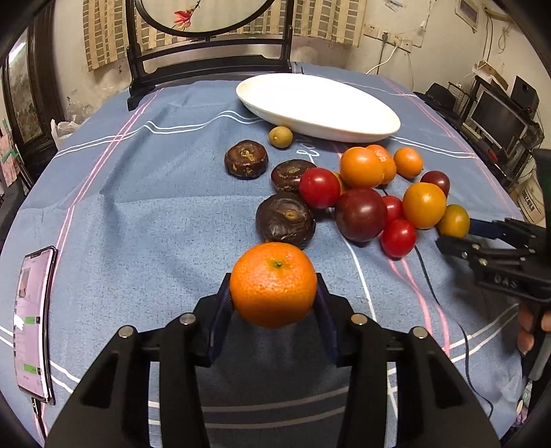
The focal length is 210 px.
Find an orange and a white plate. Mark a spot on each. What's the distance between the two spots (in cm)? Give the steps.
Orange: pixel (272, 280), depth ≈ 9.1 cm
White plate: pixel (314, 106), depth ≈ 30.2 cm
Difference across the image ≈ 23.1 cm
Depth difference = 30.2 - 9.1 = 21.1 cm
Distance = √(difference across the image² + depth difference²) = √(23.1² + 21.1²) = 31.3 cm
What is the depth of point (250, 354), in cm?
10.7
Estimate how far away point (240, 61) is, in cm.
35.5
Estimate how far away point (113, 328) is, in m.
0.10
